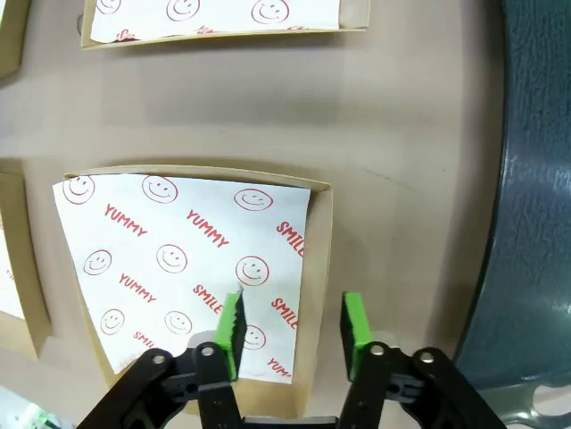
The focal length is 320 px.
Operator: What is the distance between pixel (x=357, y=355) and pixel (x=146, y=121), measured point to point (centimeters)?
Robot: 14.9 centimeters
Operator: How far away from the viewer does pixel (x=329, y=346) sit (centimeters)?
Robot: 18.2 centimeters
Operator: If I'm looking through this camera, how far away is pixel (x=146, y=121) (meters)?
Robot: 0.155 meters
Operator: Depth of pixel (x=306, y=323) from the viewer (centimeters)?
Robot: 17.2 centimeters
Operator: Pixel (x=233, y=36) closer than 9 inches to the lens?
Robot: Yes
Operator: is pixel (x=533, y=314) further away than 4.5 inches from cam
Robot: Yes
